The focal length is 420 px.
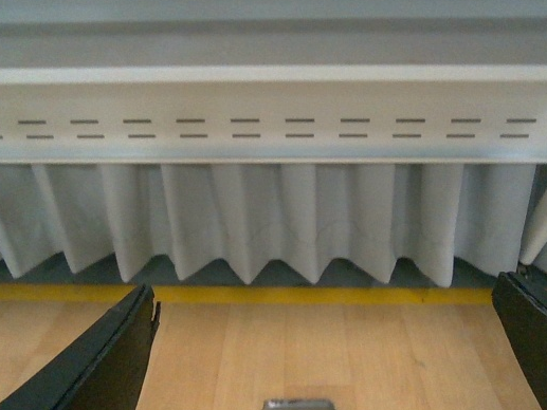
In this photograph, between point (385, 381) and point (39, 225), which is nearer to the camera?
point (385, 381)

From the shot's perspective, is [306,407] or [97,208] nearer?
[306,407]

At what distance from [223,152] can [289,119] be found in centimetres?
14.1

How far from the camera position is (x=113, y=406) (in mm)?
80

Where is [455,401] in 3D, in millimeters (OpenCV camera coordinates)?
(296, 319, 689)

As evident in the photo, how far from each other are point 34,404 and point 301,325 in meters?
0.80

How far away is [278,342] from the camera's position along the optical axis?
2.613 feet

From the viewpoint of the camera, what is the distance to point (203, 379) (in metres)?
0.73

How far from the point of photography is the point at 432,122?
2.268 feet

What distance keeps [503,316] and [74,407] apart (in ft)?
0.29

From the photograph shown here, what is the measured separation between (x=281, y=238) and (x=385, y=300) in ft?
0.81

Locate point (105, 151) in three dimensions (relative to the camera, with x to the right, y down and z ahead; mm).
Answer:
(-310, -99, 772)

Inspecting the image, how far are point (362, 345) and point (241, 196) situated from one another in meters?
0.36

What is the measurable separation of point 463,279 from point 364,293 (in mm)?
223

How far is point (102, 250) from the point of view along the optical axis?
34.57 inches

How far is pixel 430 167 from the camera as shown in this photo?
0.77 meters

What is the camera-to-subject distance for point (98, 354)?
0.249 ft

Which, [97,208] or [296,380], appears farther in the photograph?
[97,208]

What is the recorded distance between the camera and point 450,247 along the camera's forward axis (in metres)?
0.79

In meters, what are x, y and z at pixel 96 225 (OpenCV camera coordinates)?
(-0.367, 0.042, 0.875)

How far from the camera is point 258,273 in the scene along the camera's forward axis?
85.9cm
